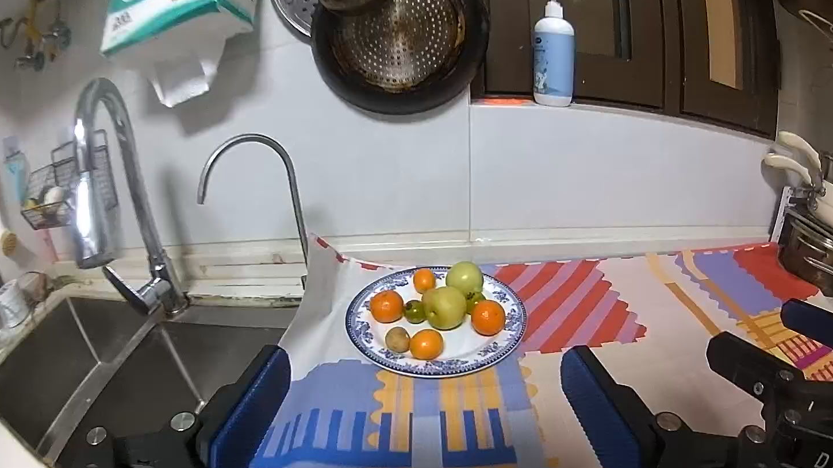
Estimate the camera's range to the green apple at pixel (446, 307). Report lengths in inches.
15.5
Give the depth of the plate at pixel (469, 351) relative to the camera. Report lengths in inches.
14.7
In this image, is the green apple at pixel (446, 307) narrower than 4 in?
yes
